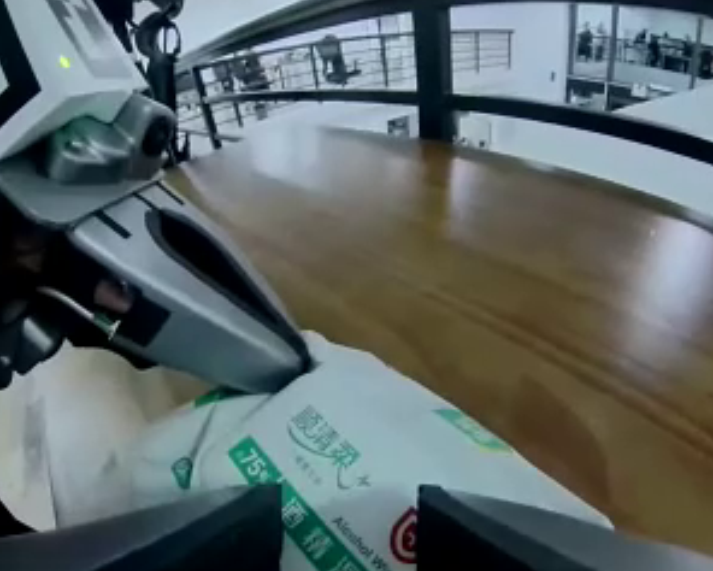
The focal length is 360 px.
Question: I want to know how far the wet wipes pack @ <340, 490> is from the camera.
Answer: 11.0 centimetres

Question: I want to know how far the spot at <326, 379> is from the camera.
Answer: 14.9 centimetres

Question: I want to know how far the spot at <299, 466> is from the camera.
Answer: 11.8 centimetres

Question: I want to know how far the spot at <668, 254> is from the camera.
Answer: 26.8 centimetres

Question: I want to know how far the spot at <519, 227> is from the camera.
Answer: 32.6 centimetres

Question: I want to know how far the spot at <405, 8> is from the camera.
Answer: 59.4 centimetres

